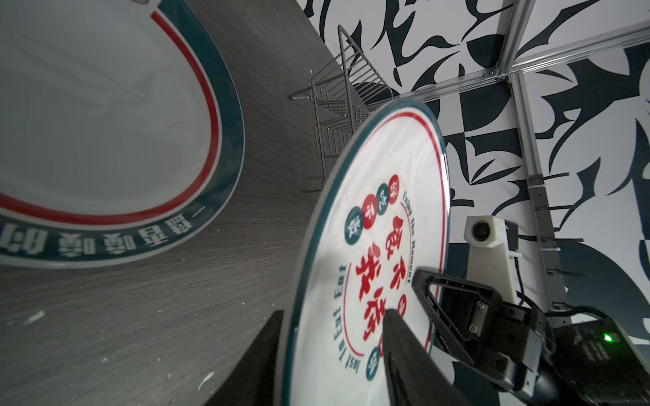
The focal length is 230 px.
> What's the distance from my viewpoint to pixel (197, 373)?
8.0 in
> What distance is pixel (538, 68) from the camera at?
25.8 in
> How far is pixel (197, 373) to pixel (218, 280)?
2.9 in
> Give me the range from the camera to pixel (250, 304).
10.3 in
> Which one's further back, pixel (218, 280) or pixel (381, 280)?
Pixel (218, 280)
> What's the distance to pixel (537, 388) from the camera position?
8.5 in
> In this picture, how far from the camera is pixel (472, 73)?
28.2 in
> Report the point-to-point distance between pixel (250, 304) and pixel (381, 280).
7.3 in
